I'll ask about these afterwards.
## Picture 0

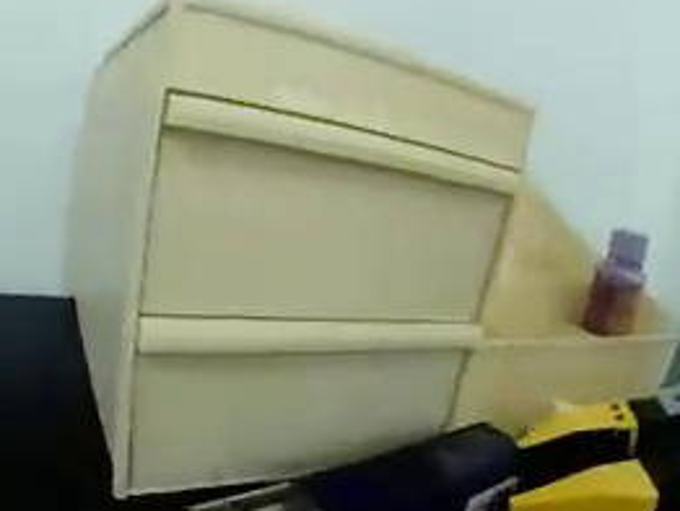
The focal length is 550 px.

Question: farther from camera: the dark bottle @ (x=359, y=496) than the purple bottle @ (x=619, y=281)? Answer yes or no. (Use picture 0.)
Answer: No

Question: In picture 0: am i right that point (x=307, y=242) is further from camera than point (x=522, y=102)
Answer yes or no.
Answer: No

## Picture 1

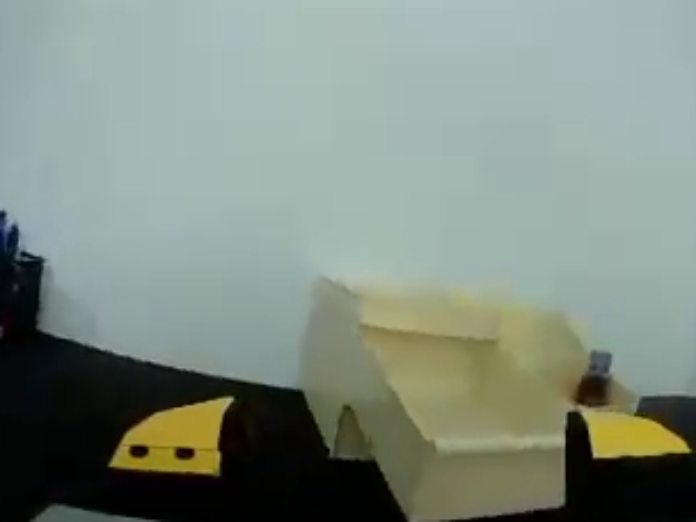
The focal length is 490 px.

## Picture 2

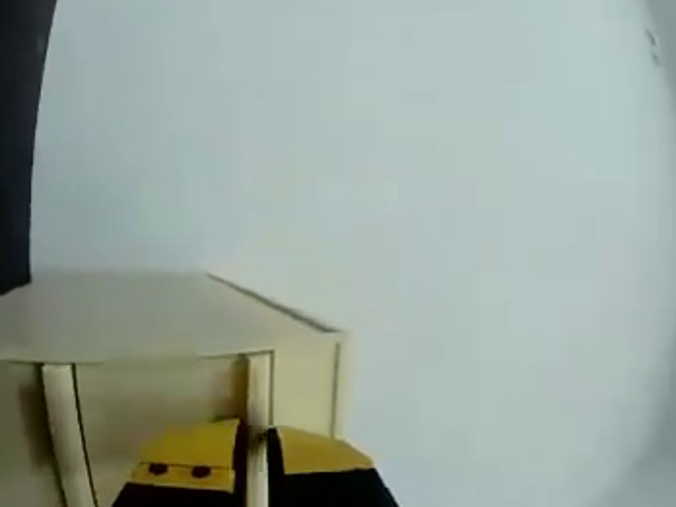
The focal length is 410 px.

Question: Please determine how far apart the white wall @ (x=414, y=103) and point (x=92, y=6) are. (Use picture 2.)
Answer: Approx. 330 millimetres

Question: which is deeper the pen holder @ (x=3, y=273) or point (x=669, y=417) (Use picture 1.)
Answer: Point (x=669, y=417)

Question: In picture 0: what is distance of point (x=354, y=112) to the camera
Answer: Approx. 156 millimetres

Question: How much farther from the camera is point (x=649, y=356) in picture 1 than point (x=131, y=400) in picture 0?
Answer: 590 millimetres

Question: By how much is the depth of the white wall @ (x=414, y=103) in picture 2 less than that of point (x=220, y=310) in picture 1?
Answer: 167 millimetres

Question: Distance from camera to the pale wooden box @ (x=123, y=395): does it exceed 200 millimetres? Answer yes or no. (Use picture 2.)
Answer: No

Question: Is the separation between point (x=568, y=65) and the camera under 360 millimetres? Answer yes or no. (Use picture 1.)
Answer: No

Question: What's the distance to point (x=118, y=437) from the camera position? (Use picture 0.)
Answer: Approx. 145 millimetres

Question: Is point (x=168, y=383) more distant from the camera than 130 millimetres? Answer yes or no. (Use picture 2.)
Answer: No

